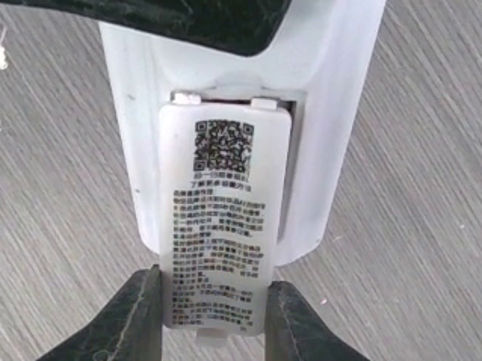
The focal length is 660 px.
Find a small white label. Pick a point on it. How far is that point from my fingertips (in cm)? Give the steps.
Where the fingertips would meet: pixel (213, 291), depth ≈ 14.9 cm
Small white label: pixel (225, 139), depth ≈ 11.9 cm
Forward = object depth − fingertip depth = 11.9 − 14.9 = -3.0 cm
Right of the fingertips ≈ 0.3 cm
Down from the fingertips ≈ -3.1 cm
Distance = √(forward² + right² + down²) = √((-3.0)² + 0.3² + (-3.1)²) = 4.3 cm
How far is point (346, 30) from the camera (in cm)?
10.6
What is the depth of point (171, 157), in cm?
12.2
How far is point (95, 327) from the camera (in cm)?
10.9
